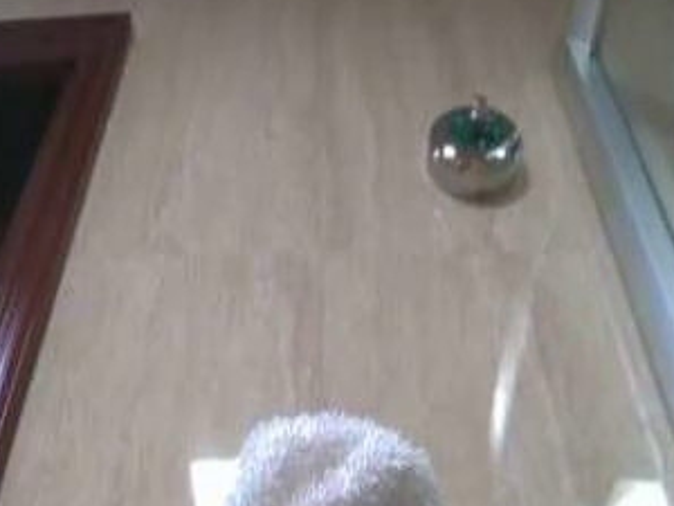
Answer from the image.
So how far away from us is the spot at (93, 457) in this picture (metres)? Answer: 0.539
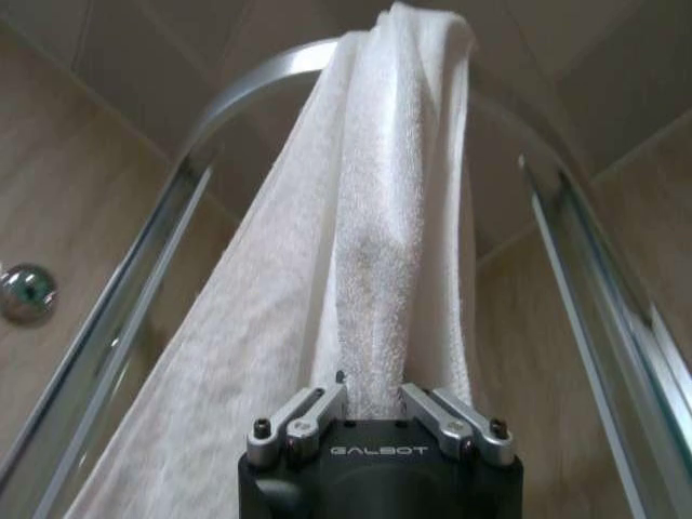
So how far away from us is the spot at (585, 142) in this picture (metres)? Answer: 0.916
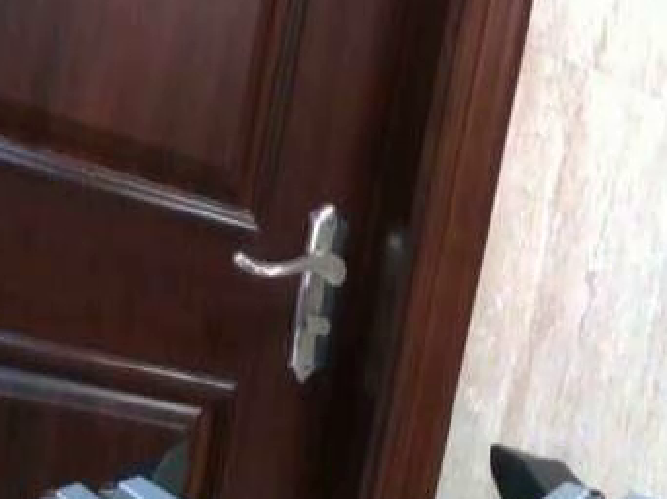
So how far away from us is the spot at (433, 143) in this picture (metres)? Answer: 0.631
